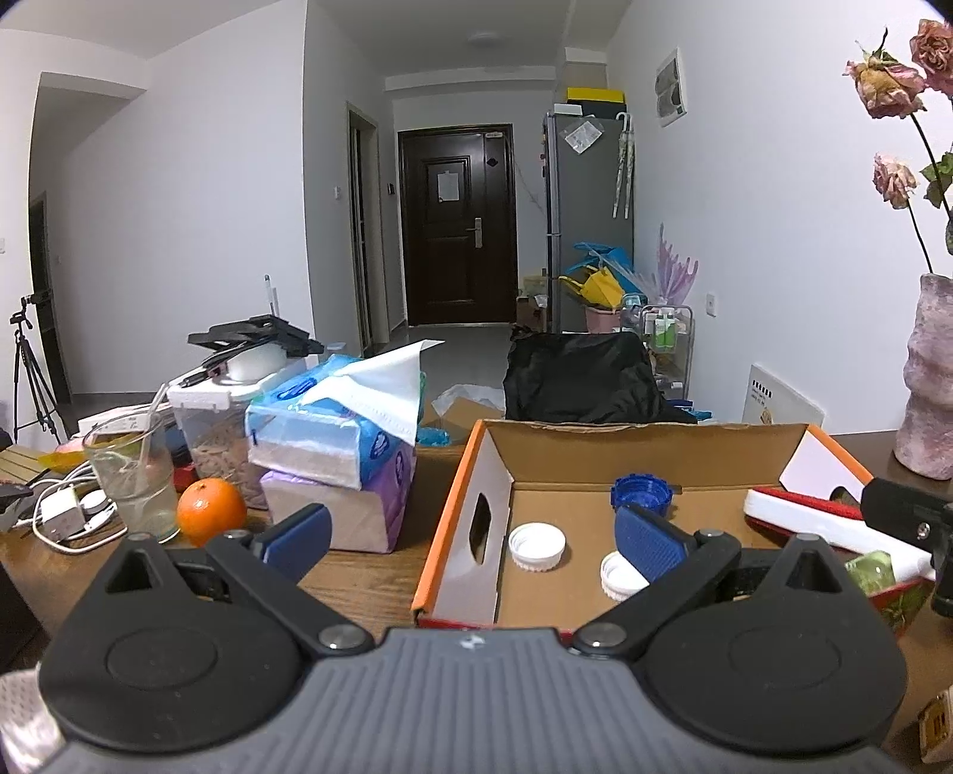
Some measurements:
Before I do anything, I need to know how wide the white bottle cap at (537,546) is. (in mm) 40 mm.
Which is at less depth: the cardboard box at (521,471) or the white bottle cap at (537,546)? The white bottle cap.
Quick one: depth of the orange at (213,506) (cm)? 30.5 cm.
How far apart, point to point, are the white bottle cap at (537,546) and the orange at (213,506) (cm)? 25.5 cm.
